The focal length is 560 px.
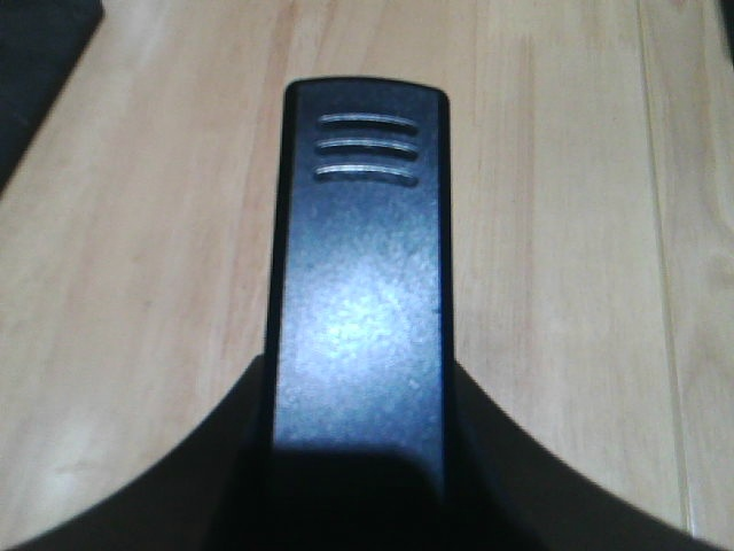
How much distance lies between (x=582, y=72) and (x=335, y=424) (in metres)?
0.248

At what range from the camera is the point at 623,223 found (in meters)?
0.227

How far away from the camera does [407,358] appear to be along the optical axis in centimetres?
9.0

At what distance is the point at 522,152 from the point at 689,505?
0.146 metres

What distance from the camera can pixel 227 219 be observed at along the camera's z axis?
0.797 feet

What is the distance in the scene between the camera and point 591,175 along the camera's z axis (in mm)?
240

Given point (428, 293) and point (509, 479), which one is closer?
point (509, 479)

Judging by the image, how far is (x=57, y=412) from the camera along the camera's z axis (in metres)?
0.208

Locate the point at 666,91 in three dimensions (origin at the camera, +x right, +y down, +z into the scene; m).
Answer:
(0.148, -0.076, 0.263)

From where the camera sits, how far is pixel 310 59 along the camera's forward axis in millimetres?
290

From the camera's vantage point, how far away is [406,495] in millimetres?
67

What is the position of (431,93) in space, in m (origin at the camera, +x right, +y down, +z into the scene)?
(0.016, -0.032, 0.111)

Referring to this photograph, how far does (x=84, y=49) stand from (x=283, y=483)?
30.0cm

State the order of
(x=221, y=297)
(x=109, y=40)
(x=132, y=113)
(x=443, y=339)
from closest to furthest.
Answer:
(x=443, y=339) < (x=221, y=297) < (x=132, y=113) < (x=109, y=40)

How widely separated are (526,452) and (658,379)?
5.69 inches

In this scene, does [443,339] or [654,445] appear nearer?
[443,339]

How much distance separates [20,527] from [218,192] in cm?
14.4

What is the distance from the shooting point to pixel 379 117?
10.9 centimetres

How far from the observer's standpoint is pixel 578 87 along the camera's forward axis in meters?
0.267

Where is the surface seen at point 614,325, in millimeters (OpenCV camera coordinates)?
(96, 26, 206)

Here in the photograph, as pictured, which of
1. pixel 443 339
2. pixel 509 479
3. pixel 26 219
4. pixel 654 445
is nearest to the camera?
pixel 509 479

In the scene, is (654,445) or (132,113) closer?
(654,445)

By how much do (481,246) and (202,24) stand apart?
200 mm
